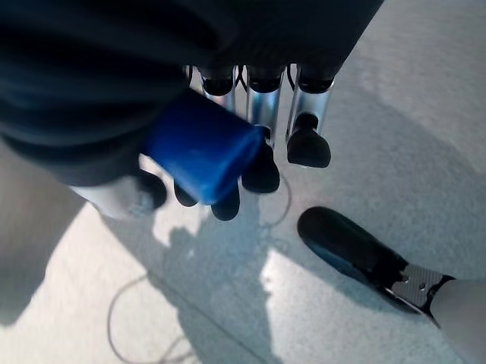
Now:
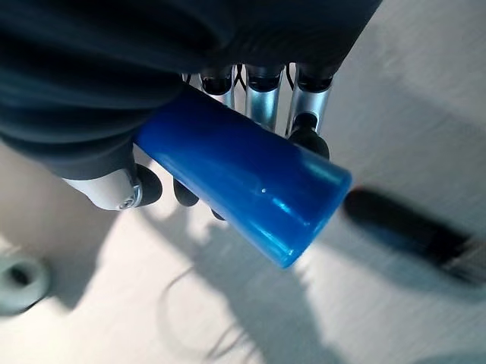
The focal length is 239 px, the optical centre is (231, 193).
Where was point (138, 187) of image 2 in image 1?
on the gripper
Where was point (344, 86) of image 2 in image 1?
hidden
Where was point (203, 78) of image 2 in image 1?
on the gripper
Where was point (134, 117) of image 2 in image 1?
on the gripper
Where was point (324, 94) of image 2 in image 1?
on the gripper
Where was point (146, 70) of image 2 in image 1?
on the gripper
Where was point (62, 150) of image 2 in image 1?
on the gripper
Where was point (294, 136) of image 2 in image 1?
on the gripper
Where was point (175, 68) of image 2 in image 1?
on the gripper
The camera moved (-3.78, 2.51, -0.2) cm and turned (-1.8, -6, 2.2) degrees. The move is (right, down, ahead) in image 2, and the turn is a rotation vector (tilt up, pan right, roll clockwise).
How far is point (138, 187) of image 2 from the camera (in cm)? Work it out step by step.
Match in image 1: it moves with the camera, so can't triangulate
Depth ≈ 10.2 cm
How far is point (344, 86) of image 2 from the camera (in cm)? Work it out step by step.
Match in image 1: hidden, so can't triangulate
Depth ≈ 40.5 cm
